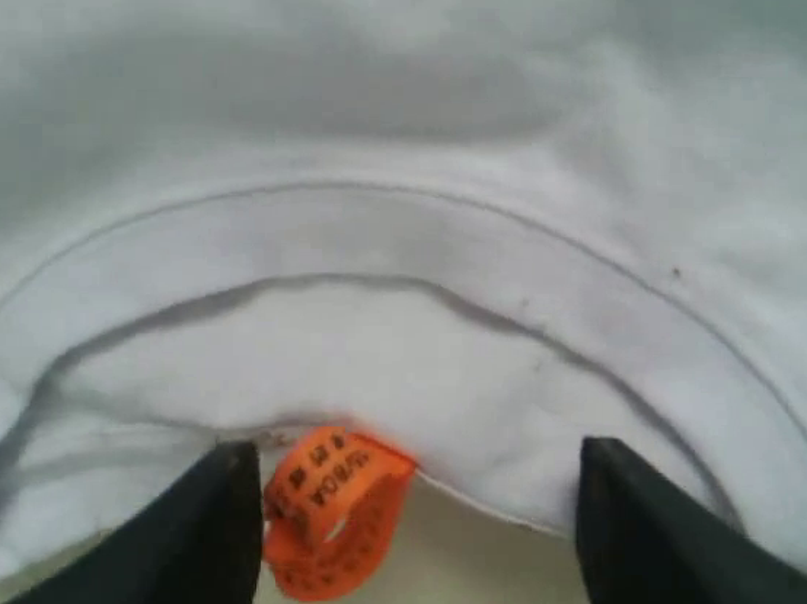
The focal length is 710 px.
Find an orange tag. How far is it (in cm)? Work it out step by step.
Pixel: (335, 494)
Edges: (299, 600), (356, 432)
Apparent size = √((356 − 299)² + (600 − 432)²) = 177 px
Actual size ≈ 3.4 cm
Depth = focal length × actual size ÷ apparent size = 710 × 3.4 ÷ 177 = 13.6 cm
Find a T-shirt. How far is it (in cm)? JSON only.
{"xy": [494, 224], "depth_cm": 13.9}
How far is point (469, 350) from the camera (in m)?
0.148
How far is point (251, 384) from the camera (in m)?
0.153
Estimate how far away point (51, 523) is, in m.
0.176
